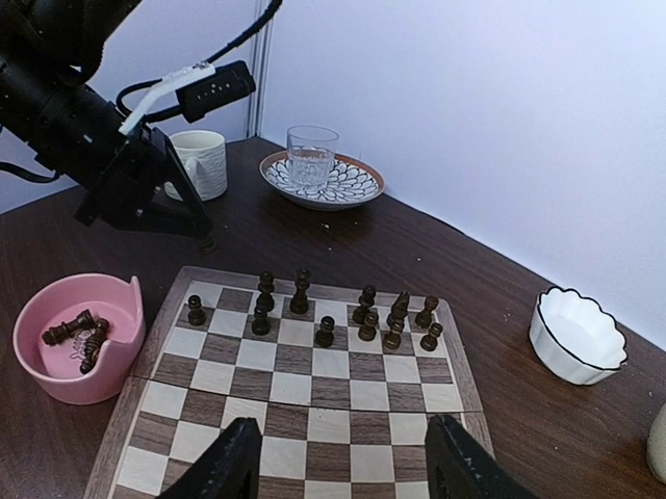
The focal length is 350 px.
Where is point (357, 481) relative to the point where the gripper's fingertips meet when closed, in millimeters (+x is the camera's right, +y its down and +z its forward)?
(11, 102, 108)

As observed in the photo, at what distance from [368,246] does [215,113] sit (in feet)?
1.673

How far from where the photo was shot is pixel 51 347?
0.780 ft

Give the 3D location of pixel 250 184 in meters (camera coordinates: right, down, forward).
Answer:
(-0.147, -0.105, 0.575)

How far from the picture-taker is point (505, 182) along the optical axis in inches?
20.44

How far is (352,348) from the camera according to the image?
299mm

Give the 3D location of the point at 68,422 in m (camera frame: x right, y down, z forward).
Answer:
(-0.215, 0.140, 0.200)

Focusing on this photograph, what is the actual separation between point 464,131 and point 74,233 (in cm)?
60.7

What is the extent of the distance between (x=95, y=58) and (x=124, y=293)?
213 mm

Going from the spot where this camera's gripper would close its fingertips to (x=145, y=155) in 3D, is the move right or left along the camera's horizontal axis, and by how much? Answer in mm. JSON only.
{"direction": "left", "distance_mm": 116}

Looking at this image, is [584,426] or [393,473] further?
[584,426]

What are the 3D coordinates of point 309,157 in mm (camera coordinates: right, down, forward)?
(-44, -138, 534)

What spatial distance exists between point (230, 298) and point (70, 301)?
169 mm

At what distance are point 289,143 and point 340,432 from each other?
0.433m

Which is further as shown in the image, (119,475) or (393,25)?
(393,25)

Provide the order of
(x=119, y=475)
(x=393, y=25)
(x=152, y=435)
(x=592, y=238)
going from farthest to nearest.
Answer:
1. (x=393, y=25)
2. (x=592, y=238)
3. (x=152, y=435)
4. (x=119, y=475)

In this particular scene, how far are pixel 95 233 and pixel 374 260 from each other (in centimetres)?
37.8

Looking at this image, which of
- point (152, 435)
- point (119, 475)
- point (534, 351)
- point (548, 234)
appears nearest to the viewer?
point (119, 475)

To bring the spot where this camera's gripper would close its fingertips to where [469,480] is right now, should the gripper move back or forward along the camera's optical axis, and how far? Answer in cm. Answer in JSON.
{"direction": "back", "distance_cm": 3.0}

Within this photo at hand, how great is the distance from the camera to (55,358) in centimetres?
23.2

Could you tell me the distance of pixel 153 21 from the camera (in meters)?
0.501

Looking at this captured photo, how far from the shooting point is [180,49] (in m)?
0.578

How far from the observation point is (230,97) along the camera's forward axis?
21.1 cm

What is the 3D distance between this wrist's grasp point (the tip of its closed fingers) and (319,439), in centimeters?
15.4

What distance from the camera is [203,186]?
1.602ft

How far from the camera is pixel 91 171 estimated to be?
18.1 cm

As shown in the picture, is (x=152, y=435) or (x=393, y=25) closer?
(x=152, y=435)
